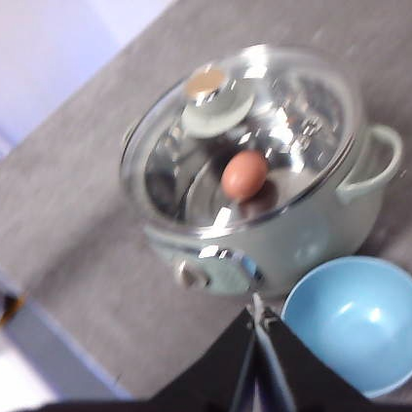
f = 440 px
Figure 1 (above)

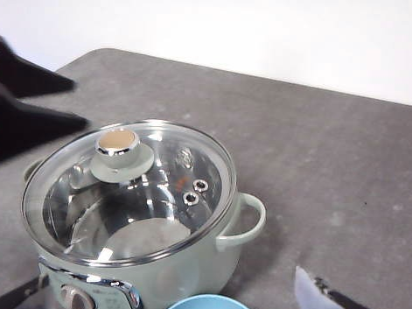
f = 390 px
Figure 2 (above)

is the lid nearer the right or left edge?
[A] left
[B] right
A
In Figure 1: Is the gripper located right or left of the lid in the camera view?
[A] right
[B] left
B
